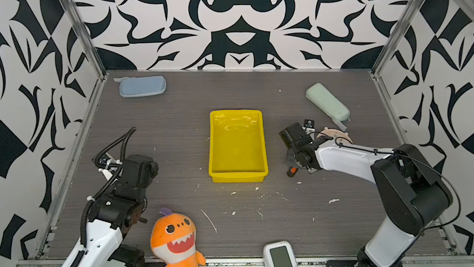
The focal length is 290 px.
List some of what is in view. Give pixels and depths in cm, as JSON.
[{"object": "orange shark plush toy", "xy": [173, 238], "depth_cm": 73.4}, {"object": "green pencil case", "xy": [334, 109], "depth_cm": 108.5}, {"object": "yellow plastic bin", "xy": [237, 152], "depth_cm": 100.4}]
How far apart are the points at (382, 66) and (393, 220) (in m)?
0.875
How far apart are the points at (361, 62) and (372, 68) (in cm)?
7.8
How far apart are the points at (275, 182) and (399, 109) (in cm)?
60.6
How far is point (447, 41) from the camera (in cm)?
89.2
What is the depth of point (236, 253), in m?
0.797
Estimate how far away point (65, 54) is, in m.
1.034
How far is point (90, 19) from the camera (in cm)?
108.6
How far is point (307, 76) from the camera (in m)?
1.254
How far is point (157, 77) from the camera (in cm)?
117.8
